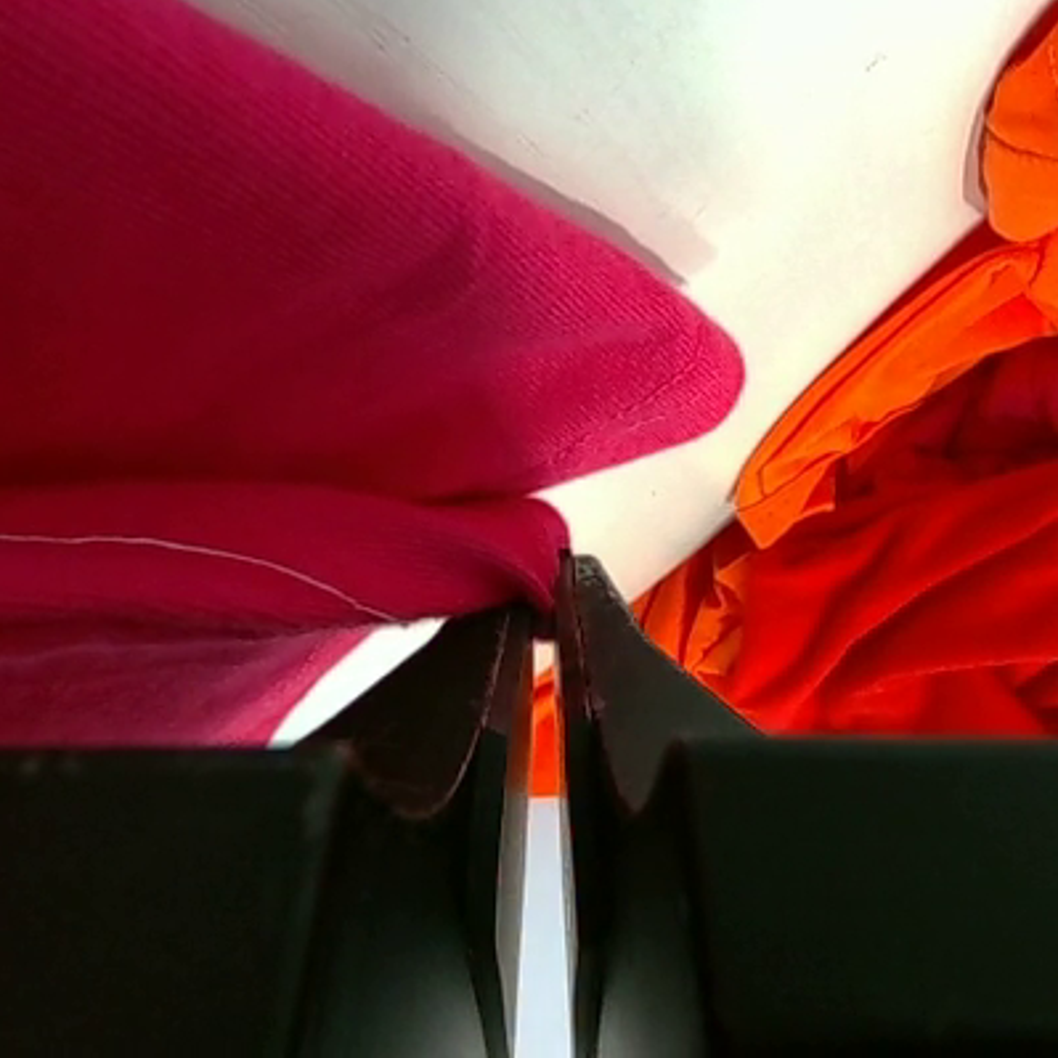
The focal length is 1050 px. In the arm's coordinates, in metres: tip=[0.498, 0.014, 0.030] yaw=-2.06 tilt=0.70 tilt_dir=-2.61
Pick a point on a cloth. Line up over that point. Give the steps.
Cloth: at (128, 361)
Spot straight below the gripper: (467, 463)
Gap right in the picture ≈ -0.026 m
Gap up in the picture ≈ 0.071 m
Picture right, in the arm's axes = (cos(yaw), sin(yaw)) = (cos(-2.06), sin(-2.06)) = (-0.470, -0.883)
Picture up, in the arm's axes = (-sin(yaw), cos(yaw)) = (0.883, -0.470)
Move = gap right · picture right + gap up · picture up = -0.026 · (-0.470, -0.883) + 0.071 · (0.883, -0.470) = (0.075, -0.010) m
Goal = tip + move = (0.498, 0.014) + (0.075, -0.010) = (0.573, 0.004) m
Length of the move = √(0.075² + (-0.010)²) = 0.076 m
Lined up before the move (within 0.02 m)? 0.076 ≥ 0.02, so no
